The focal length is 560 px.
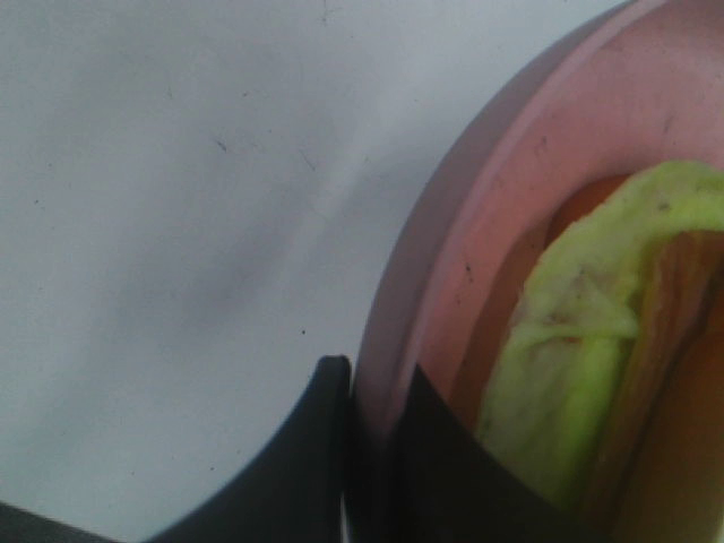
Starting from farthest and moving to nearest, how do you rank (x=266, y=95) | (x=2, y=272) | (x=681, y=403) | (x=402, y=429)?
(x=266, y=95)
(x=2, y=272)
(x=681, y=403)
(x=402, y=429)

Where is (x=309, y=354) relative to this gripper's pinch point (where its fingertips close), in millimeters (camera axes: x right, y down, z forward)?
(-26, 21, 161)

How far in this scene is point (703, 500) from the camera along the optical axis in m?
0.11

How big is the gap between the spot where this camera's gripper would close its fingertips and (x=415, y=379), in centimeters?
2.2

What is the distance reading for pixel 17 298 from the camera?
0.718 feet

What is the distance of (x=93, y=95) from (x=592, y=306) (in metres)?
0.20

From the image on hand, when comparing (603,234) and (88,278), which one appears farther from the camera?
(88,278)

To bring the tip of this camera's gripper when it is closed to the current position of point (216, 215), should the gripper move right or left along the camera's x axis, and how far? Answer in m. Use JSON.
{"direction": "left", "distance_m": 0.066}

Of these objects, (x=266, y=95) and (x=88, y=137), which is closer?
(x=88, y=137)

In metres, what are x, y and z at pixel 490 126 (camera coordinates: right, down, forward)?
(0.023, -0.023, 0.103)

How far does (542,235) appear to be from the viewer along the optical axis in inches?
5.32

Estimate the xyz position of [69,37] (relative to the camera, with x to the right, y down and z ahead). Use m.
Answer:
(-0.114, -0.083, 0.223)

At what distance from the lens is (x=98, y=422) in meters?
0.23

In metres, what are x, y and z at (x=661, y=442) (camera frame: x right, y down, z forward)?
(0.062, 0.040, 0.118)

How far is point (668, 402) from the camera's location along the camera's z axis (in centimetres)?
11.9

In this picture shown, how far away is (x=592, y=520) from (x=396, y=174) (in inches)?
8.17

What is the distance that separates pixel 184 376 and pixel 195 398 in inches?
0.46

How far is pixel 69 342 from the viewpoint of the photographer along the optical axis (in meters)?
0.23

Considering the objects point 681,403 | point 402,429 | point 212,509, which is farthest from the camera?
point 681,403

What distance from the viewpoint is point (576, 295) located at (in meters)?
0.13

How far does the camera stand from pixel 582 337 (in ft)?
0.41

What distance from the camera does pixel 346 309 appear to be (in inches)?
11.44

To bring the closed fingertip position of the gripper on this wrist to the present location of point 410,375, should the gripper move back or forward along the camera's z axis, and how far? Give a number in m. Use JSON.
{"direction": "back", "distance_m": 0.028}

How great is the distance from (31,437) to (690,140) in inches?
9.86

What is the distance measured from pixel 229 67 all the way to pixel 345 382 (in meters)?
0.19

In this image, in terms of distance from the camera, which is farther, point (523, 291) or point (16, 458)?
point (16, 458)

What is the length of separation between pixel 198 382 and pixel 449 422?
19.1 centimetres
